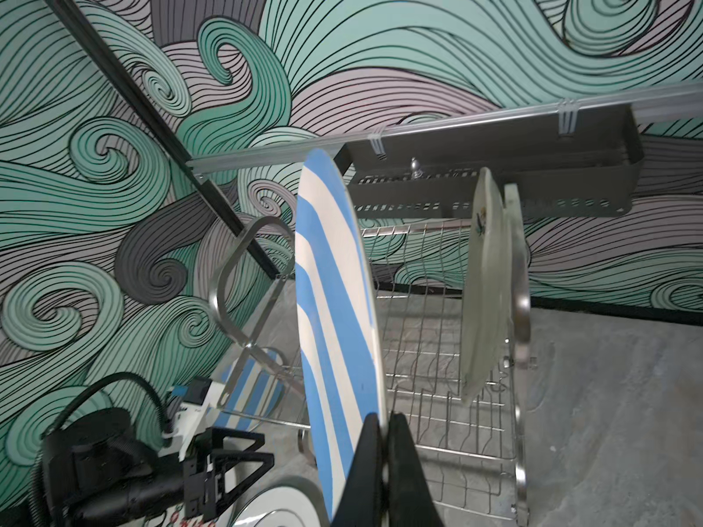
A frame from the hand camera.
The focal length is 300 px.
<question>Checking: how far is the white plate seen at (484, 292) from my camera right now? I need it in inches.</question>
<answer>7.2</answer>
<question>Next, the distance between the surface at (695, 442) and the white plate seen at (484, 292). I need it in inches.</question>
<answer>19.8</answer>
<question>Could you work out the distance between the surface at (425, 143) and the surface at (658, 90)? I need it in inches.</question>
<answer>11.1</answer>
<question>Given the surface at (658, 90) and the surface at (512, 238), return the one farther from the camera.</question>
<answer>surface at (658, 90)</answer>
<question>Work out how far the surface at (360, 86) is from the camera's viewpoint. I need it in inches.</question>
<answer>18.7</answer>
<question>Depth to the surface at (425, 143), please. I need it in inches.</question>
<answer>18.0</answer>
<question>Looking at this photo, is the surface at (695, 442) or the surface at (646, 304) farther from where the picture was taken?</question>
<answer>surface at (646, 304)</answer>
